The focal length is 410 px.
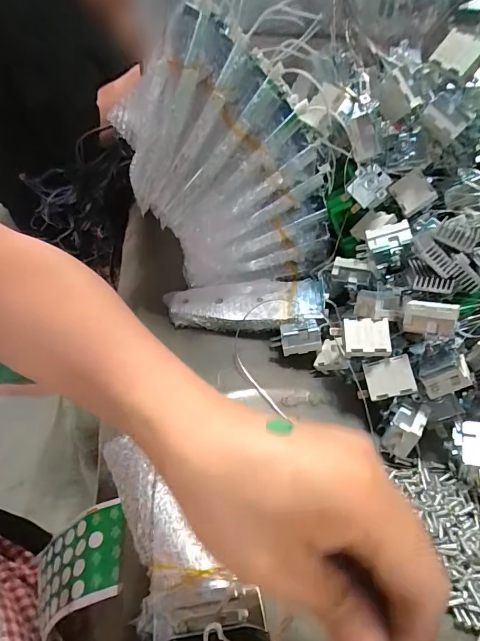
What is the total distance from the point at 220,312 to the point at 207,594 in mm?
250

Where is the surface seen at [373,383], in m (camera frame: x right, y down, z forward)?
(0.106, 0.050, 0.324)

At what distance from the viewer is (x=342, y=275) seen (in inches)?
14.94

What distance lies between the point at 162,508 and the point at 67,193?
0.563 m

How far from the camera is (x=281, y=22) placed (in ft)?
1.477

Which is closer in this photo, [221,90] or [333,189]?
[221,90]

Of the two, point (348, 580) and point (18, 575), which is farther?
point (18, 575)

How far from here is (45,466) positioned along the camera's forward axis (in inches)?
43.86

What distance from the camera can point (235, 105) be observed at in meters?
0.362

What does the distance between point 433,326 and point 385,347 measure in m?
0.038

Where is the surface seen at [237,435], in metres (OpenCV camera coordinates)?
(-0.001, 0.043, 0.150)

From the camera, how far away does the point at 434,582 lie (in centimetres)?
12.8

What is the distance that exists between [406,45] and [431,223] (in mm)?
241

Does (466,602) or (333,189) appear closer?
(466,602)

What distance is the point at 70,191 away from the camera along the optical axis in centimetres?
65.9

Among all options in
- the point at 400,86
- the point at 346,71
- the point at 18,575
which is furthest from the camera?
the point at 346,71

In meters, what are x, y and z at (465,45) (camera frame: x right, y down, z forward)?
(0.193, -0.235, 0.369)

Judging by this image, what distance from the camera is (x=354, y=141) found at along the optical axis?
1.204 feet

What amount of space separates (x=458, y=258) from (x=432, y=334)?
2.58 inches

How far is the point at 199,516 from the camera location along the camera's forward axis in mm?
144

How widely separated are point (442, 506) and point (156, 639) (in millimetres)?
199

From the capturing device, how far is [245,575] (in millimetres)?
137

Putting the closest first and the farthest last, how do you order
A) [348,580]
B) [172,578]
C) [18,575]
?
[348,580] < [172,578] < [18,575]
